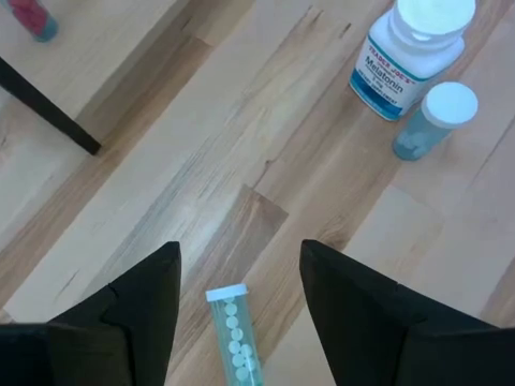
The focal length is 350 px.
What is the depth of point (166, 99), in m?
0.29
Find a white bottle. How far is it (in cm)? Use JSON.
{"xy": [413, 47], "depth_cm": 19.3}
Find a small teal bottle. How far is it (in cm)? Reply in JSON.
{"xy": [446, 112], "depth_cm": 19.2}
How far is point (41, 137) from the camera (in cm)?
29.8
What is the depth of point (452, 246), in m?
0.23
